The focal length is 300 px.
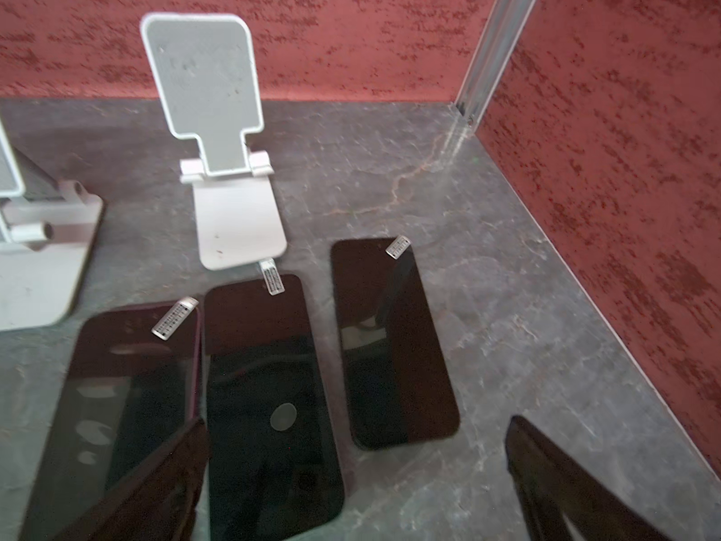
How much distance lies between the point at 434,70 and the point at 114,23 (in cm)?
38.6

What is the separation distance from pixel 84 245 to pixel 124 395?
0.399ft

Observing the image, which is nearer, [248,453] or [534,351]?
[248,453]

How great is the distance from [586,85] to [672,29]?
7.2 centimetres

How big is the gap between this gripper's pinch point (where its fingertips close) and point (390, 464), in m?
0.109

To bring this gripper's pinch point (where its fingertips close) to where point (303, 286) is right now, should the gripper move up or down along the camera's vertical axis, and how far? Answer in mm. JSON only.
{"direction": "up", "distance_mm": 37}

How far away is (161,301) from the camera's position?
21.5 cm

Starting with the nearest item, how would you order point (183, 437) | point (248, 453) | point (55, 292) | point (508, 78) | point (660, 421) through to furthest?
point (183, 437) < point (248, 453) < point (55, 292) < point (660, 421) < point (508, 78)

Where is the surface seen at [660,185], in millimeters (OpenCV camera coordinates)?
(264, -69, 274)

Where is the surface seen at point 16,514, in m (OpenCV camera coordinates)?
(-0.168, 0.111, 0.145)

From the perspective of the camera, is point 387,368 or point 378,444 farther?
point 387,368

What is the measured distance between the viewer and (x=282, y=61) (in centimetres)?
37.3

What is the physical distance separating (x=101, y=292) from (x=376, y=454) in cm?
21.6

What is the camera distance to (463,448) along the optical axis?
0.196 metres

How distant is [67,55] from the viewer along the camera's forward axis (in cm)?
31.4

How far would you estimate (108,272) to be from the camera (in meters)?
0.220

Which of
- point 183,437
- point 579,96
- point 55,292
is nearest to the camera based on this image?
point 183,437

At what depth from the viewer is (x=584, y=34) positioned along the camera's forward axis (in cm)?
31.9

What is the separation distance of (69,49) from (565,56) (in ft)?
1.771

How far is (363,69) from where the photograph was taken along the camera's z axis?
407mm

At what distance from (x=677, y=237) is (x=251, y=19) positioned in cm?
46.2

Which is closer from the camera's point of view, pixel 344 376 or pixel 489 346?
pixel 344 376

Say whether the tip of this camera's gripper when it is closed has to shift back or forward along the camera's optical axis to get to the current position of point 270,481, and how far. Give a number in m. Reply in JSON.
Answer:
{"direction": "forward", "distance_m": 0.069}

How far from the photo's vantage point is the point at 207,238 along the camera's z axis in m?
0.240

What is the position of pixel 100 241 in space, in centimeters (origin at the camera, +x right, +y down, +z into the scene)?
(-20.5, -2.1, 23.2)

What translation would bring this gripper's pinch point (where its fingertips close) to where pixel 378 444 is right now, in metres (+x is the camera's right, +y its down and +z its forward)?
(0.013, 0.048, 0.089)

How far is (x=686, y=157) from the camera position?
0.839ft
